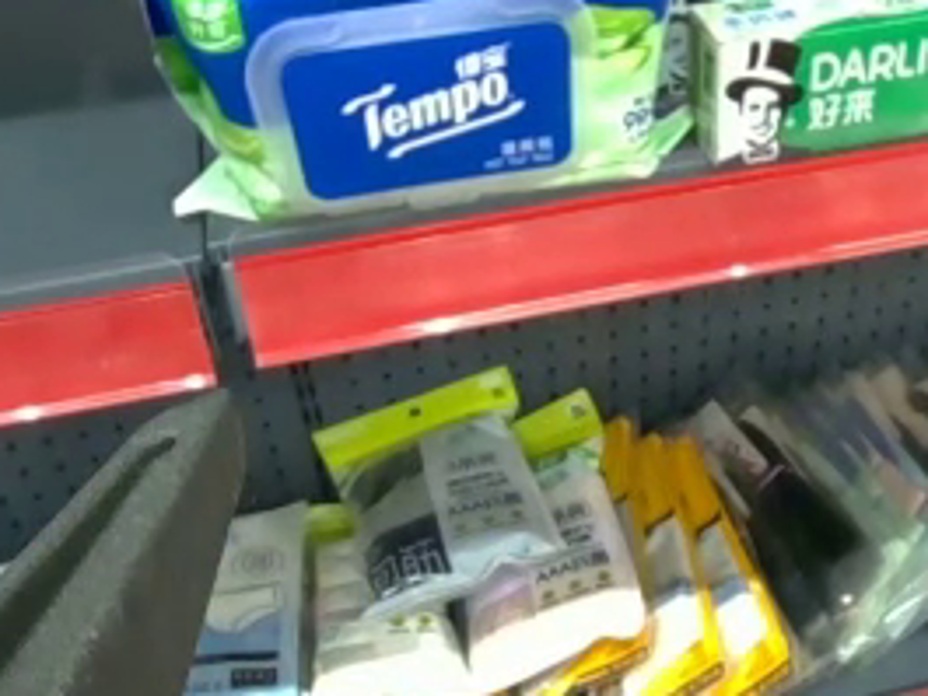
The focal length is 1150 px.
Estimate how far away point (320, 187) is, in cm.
40.0
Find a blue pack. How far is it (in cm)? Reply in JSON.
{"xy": [407, 47], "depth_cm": 37.0}
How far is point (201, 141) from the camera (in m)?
0.479
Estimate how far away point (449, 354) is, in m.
0.852
